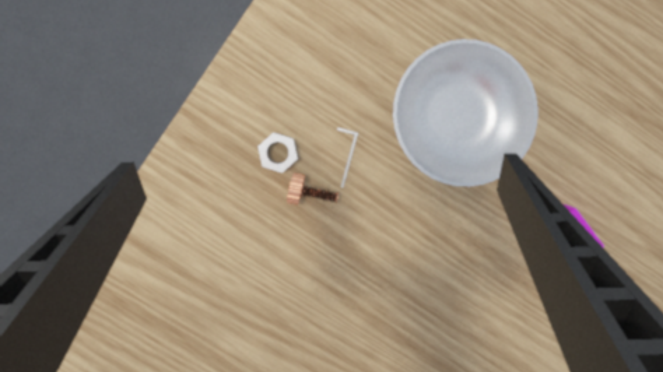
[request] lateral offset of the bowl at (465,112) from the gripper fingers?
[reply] Right by 12.0 cm
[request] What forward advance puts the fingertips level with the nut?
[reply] ~21.7 cm
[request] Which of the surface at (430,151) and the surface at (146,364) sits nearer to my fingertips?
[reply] The surface at (430,151)
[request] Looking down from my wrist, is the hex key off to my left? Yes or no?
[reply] No
